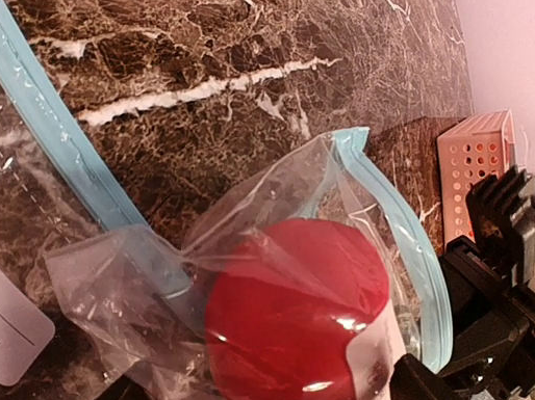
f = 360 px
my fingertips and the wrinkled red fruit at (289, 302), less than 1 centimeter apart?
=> No
